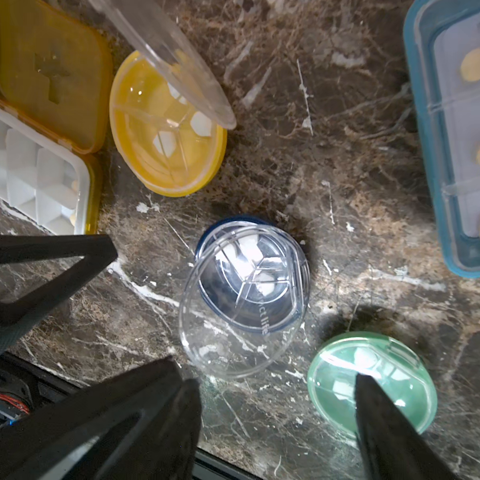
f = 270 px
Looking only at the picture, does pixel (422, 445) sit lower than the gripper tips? Yes
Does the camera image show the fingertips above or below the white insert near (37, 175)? Below
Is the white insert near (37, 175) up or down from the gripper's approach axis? Up
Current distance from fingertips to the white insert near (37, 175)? About 21.4 centimetres
